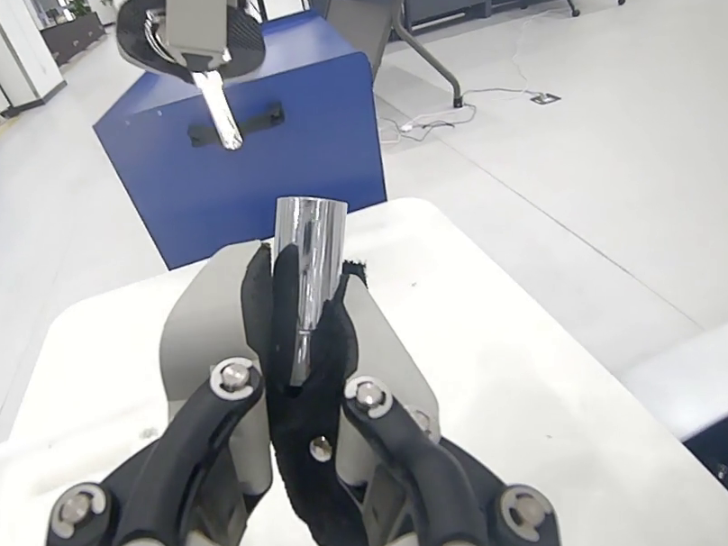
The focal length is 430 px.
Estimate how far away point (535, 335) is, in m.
0.422
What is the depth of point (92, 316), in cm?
62.6
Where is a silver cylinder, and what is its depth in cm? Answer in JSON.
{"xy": [306, 222], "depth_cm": 12.0}
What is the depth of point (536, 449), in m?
0.335
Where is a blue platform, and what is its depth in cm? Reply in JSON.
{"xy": [206, 199], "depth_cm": 69.4}
